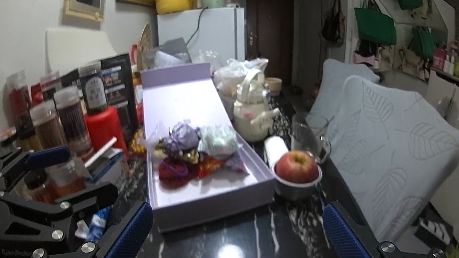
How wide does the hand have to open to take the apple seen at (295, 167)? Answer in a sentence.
The breadth of the apple seen at (295, 167) is about 0.080 m.

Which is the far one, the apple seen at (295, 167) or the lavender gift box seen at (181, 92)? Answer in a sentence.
Of the apple seen at (295, 167) and the lavender gift box seen at (181, 92), the more distant from the viewpoint is the lavender gift box.

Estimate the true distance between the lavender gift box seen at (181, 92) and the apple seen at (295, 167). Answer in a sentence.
Between the lavender gift box seen at (181, 92) and the apple seen at (295, 167), the distance is 0.408 m.

